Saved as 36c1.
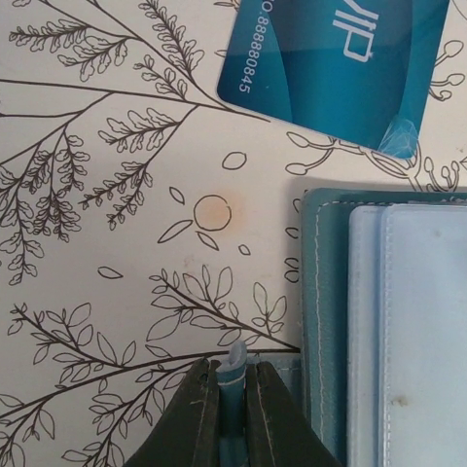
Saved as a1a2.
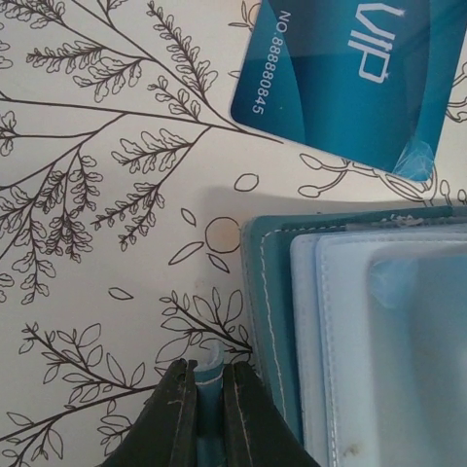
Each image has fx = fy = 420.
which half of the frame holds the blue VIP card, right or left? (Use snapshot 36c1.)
right
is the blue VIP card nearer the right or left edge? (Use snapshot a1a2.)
right
